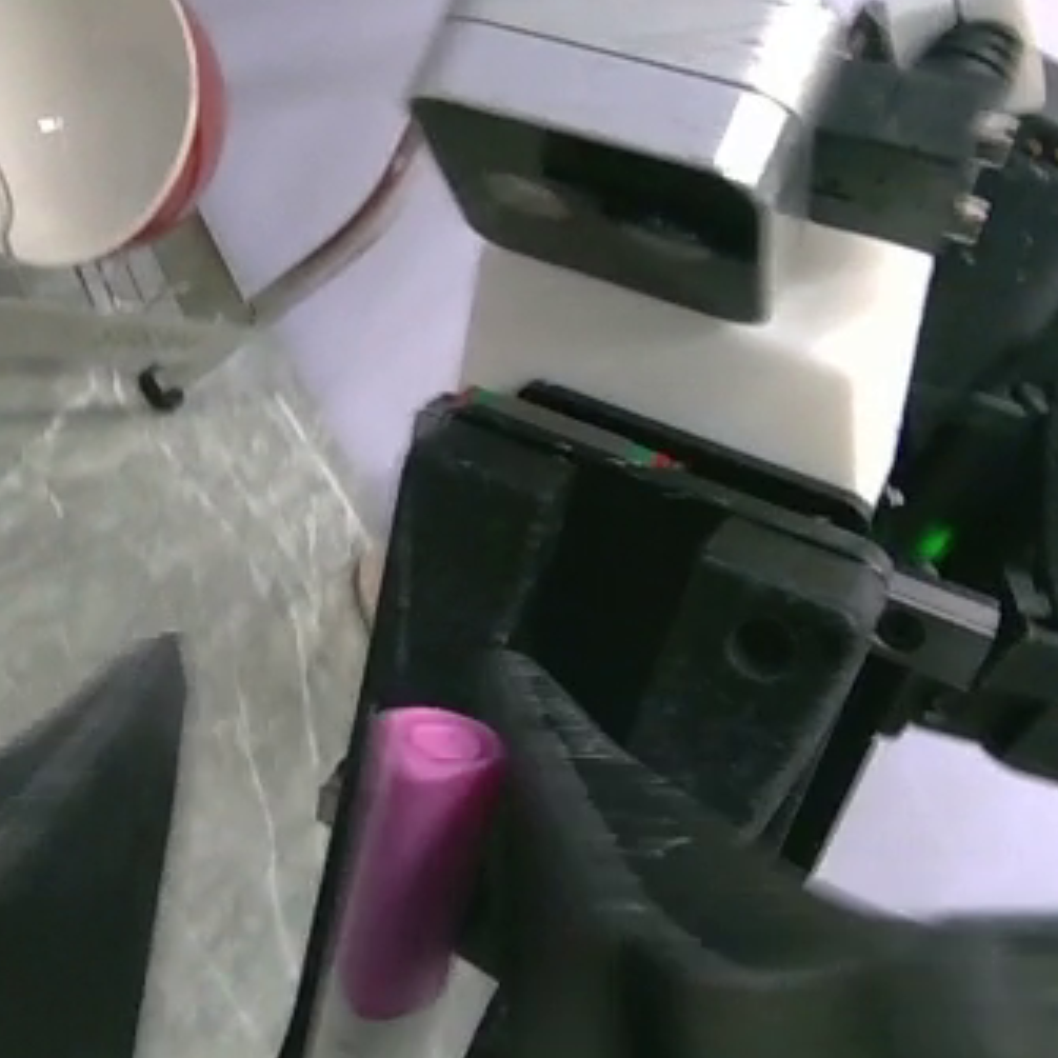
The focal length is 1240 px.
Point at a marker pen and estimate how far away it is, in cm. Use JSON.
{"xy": [431, 762], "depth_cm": 11.1}
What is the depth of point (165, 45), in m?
0.430
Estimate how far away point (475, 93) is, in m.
0.128
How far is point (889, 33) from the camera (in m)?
0.127
